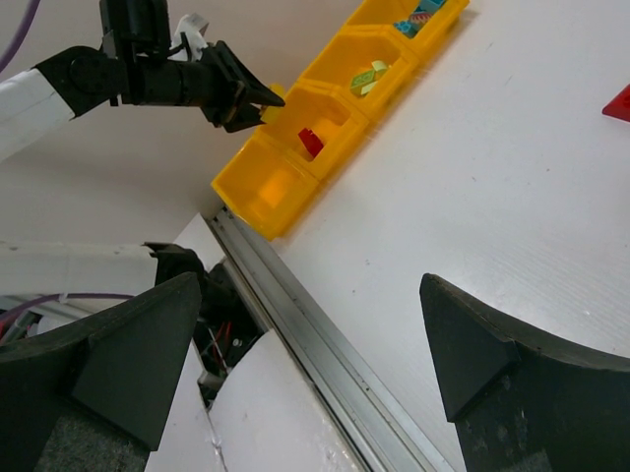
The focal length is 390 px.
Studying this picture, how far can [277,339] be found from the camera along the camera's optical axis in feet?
1.644

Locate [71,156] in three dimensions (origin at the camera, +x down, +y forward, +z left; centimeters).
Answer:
(-13.3, 66.6, 43.9)

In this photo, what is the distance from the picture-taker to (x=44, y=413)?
6.9cm

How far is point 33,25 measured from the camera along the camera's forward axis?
1.854ft

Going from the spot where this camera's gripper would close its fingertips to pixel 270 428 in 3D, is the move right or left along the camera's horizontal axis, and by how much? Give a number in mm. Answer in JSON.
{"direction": "left", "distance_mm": 56}

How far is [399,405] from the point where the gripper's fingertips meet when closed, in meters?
0.281

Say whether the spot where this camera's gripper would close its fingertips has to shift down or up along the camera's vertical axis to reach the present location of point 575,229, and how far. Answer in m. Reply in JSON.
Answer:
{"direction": "up", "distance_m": 0.022}

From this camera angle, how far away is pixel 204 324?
0.587m

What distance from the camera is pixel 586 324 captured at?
12.26 inches

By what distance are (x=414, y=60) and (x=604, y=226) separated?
0.373m

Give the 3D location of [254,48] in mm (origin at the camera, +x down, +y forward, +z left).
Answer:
(-357, 742, 134)

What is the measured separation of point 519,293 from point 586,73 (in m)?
0.271

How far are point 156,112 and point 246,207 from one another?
241 millimetres

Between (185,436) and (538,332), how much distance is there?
56.4 centimetres

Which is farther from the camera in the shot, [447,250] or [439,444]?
[447,250]

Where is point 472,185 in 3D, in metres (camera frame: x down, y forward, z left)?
(-0.056, 0.447, -0.172)

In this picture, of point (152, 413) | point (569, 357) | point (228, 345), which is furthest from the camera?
point (228, 345)

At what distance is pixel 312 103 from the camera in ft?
2.305

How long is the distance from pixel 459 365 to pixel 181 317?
90 millimetres

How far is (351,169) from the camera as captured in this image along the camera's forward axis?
595mm

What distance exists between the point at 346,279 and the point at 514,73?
0.343 meters

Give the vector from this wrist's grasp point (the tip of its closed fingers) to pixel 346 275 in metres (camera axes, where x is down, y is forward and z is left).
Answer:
(0.035, 0.346, -0.036)

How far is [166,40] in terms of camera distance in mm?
451

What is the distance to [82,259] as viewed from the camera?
1.419ft

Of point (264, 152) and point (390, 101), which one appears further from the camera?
point (264, 152)

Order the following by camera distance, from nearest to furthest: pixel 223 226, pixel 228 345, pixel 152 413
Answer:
pixel 152 413, pixel 228 345, pixel 223 226
